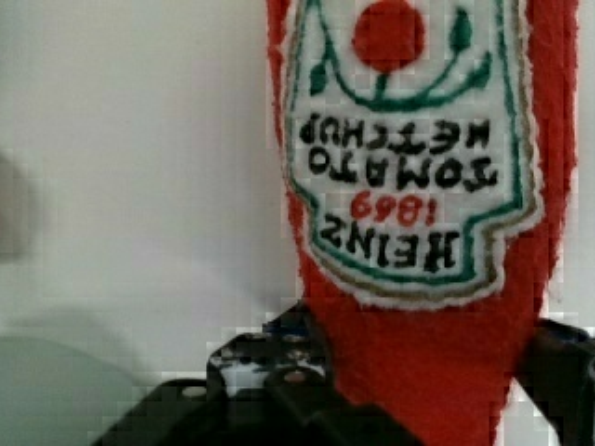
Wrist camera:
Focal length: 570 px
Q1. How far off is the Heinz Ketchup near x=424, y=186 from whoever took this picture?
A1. 121 mm

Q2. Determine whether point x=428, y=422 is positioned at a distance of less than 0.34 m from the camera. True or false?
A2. true

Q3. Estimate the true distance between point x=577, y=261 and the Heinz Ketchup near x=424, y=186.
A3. 85 mm

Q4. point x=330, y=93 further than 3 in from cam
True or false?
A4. true

